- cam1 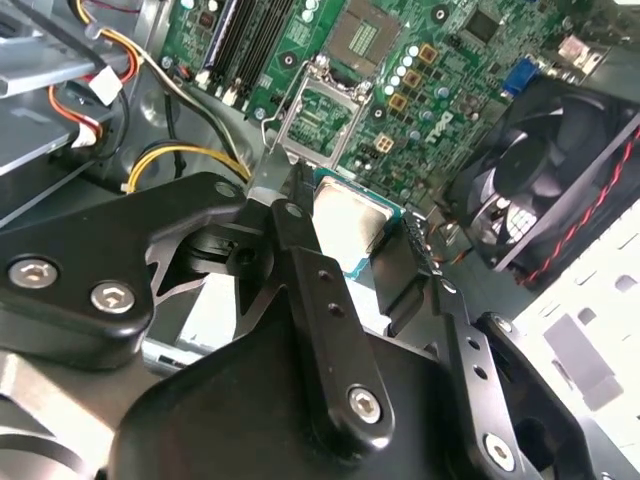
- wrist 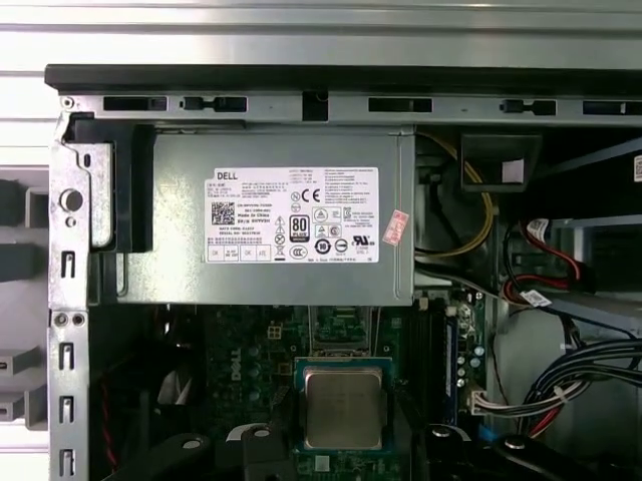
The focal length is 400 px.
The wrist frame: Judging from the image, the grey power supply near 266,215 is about 4.6 inches long.
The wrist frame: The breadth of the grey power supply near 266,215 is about 3.1 inches.
